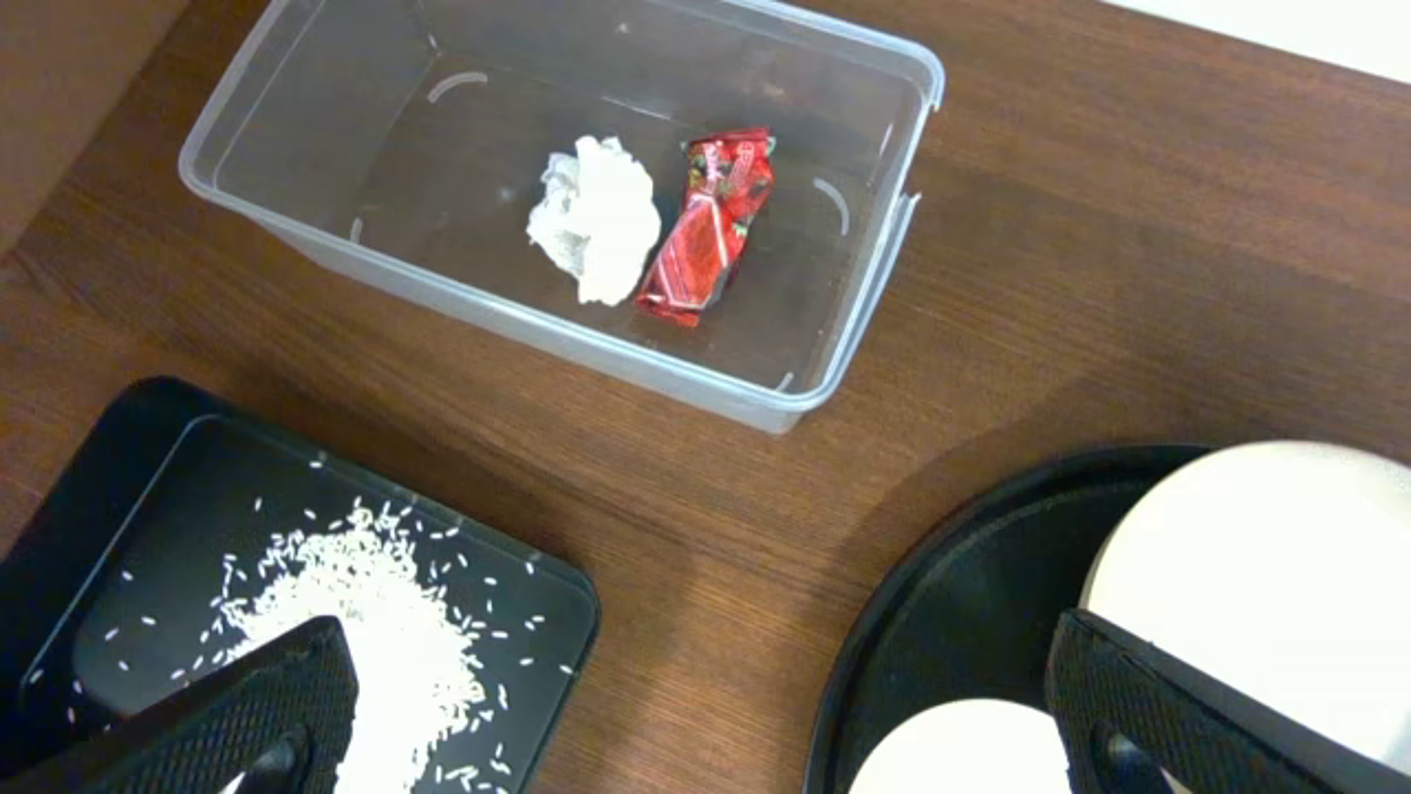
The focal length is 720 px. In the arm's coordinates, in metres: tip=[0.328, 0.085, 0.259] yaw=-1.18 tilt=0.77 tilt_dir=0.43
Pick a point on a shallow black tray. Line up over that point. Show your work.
Shallow black tray: pixel (949, 640)
Going straight down, the gripper lands at: (723, 636)
Gap right in the picture: about 0.109 m
Gap up in the picture: about -0.001 m
Picture right, in the arm's axes = (cos(yaw), sin(yaw)) = (cos(-1.18), sin(-1.18)) = (0.381, -0.925)
Picture up, in the arm's axes = (-sin(yaw), cos(yaw)) = (0.925, 0.381)
Move = gap right * picture right + gap up * picture up = 0.109 * (0.381, -0.925) + (-0.001) * (0.925, 0.381) = (0.041, -0.101) m
Goal = tip + move = (0.328, 0.085) + (0.041, -0.101) = (0.369, -0.016) m
Length of the move = sqrt(0.041^2 + (-0.101)^2) = 0.109 m
Already lined up (within 0.02 m)? 0.109 >= 0.02, so no
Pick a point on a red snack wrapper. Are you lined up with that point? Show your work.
Red snack wrapper: pixel (733, 173)
Going straight down, the gripper lands at: (723, 636)
Gap right in the picture: about 0.004 m
Gap up in the picture: about 0.242 m
Picture right, in the arm's axes = (cos(yaw), sin(yaw)) = (cos(-1.18), sin(-1.18)) = (0.381, -0.925)
Picture up, in the arm's axes = (-sin(yaw), cos(yaw)) = (0.925, 0.381)
Move = gap right * picture right + gap up * picture up = 0.004 * (0.381, -0.925) + 0.242 * (0.925, 0.381) = (0.225, 0.089) m
Goal = tip + move = (0.328, 0.085) + (0.225, 0.089) = (0.553, 0.174) m
Length of the move = sqrt(0.225^2 + 0.089^2) = 0.242 m
Lined up (within 0.02 m)? 0.242 >= 0.02, so no
